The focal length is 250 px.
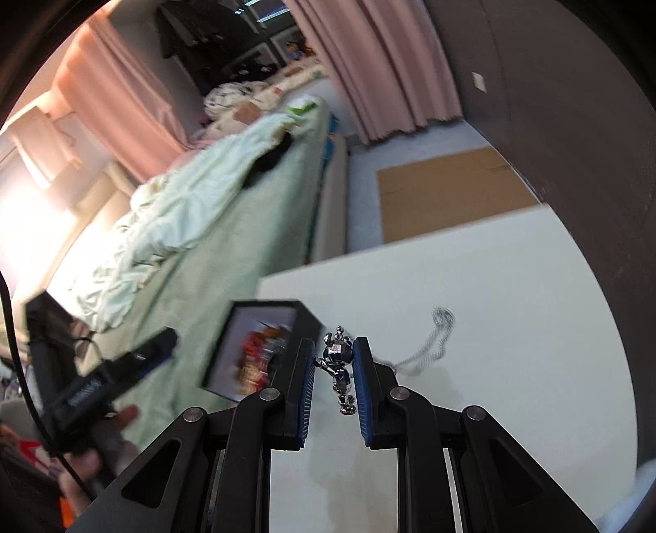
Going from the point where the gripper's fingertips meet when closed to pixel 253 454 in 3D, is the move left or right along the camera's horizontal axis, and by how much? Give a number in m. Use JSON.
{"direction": "left", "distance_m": 0.021}

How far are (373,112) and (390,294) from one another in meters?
1.440

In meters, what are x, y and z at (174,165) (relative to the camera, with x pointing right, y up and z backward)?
(-1.117, 0.836, -1.412)

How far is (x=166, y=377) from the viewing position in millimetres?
366

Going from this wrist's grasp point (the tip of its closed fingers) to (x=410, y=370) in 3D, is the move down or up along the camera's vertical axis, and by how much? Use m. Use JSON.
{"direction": "down", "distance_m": 0.046}

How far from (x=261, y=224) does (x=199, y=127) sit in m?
2.063

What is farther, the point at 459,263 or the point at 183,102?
the point at 183,102

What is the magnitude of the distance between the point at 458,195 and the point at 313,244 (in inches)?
26.89

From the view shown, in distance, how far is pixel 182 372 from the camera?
0.355m

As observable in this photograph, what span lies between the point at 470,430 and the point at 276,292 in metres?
0.330

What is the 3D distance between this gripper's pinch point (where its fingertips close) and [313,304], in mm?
193

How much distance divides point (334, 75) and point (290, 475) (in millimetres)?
1620

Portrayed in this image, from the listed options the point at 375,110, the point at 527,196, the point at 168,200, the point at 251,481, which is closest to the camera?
the point at 251,481

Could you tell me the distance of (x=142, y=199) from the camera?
116.3 cm

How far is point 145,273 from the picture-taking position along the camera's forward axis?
0.717 m

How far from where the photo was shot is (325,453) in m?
0.202

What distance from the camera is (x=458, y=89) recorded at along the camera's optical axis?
106.5 centimetres

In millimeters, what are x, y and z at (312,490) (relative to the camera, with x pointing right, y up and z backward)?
(-18, -199, -181)

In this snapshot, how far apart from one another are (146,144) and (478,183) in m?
2.357

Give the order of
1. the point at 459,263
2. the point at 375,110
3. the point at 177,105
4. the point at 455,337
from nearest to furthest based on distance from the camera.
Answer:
1. the point at 455,337
2. the point at 459,263
3. the point at 375,110
4. the point at 177,105

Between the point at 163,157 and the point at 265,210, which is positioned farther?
the point at 163,157

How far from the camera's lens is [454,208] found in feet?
2.931

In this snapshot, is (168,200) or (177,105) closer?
(168,200)

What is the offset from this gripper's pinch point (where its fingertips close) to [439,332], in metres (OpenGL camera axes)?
(0.104, -0.013, -0.099)

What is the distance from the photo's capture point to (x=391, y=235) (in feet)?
3.160

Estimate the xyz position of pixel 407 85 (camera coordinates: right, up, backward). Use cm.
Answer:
(43.7, 113.6, -108.2)

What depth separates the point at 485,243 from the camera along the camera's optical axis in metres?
0.254
